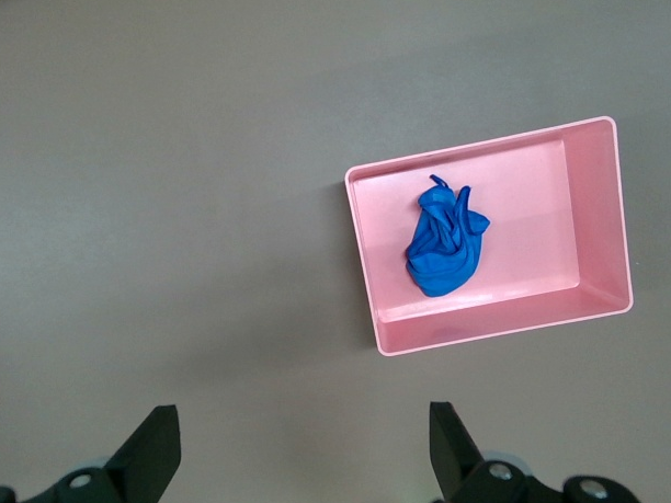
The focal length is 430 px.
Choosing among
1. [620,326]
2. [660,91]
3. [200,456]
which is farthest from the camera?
[200,456]

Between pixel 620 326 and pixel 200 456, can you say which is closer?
pixel 620 326

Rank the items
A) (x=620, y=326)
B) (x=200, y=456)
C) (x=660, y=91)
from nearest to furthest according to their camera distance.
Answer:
(x=660, y=91) < (x=620, y=326) < (x=200, y=456)

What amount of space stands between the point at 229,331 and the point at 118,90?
0.377 metres

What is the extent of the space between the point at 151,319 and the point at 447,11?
603 mm

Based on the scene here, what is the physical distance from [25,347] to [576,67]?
90.0 centimetres

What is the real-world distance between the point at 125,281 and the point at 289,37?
0.421 meters

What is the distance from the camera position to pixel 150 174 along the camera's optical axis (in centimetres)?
60.4

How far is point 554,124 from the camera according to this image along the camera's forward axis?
1.899 feet

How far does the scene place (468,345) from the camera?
0.629 meters

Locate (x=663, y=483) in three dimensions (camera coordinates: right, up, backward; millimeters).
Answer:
(509, -360, -652)

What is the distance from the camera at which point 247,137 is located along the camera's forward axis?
593 mm

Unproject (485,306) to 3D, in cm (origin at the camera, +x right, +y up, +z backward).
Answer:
(21.8, -8.0, -61.6)

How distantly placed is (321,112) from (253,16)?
154 millimetres

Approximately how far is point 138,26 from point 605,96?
25.23 inches

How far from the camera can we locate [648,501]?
0.657 m

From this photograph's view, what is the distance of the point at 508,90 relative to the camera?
57.5cm

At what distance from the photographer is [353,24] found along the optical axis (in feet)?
1.864

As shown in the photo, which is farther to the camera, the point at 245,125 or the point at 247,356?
the point at 247,356

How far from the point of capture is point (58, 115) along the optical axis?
0.595 meters

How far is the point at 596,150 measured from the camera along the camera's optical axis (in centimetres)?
52.8

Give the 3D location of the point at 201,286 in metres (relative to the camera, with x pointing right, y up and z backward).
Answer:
(-0.199, -0.052, -0.626)

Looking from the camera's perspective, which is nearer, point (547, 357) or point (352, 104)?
point (352, 104)
